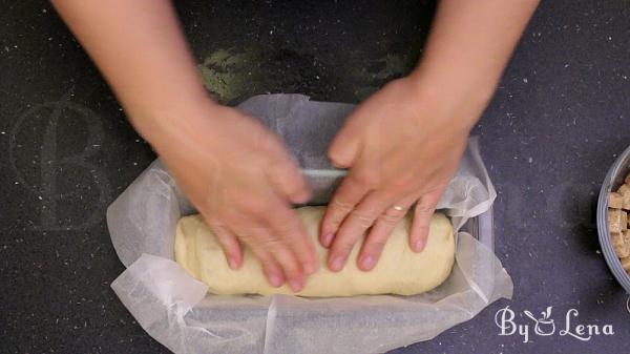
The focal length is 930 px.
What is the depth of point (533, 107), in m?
0.861
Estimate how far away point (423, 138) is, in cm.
71.7
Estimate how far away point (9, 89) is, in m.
0.826
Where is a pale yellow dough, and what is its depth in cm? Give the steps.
Pixel: (324, 280)
Endpoints: (175, 257), (450, 264)
Span in pixels = sqrt((450 - 175)**2 + (264 - 257)**2) = 275 px
True span ~ 23.5 cm
Depth = focal length * true span / span in pixels = 930 * 23.5 / 275 = 79.5 cm
